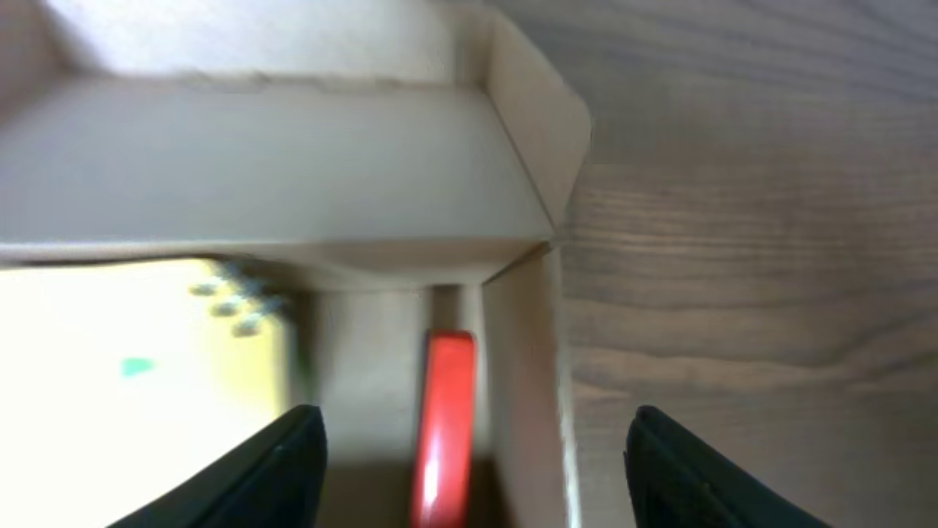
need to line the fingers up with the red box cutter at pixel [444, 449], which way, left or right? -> Hmm, left.
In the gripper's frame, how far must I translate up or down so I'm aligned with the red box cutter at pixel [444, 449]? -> Go 3.1 inches down.
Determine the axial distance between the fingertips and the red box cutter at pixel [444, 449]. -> Roughly 2.7 inches ahead of the tips.
